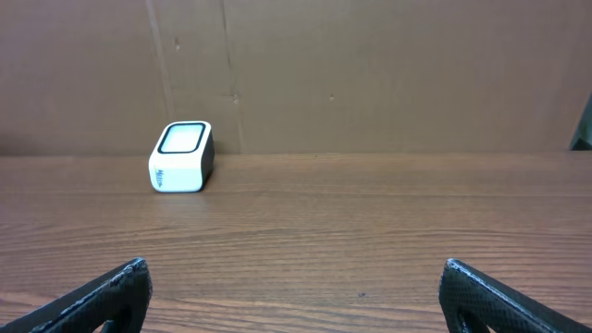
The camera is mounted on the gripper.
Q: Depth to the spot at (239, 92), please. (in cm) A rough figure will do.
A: 61
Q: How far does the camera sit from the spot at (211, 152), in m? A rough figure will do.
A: 0.57
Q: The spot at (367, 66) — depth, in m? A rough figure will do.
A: 0.57
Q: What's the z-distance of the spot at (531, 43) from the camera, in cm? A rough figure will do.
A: 53
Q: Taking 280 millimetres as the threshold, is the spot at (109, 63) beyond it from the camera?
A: yes
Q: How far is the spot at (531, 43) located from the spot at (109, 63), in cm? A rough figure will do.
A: 80
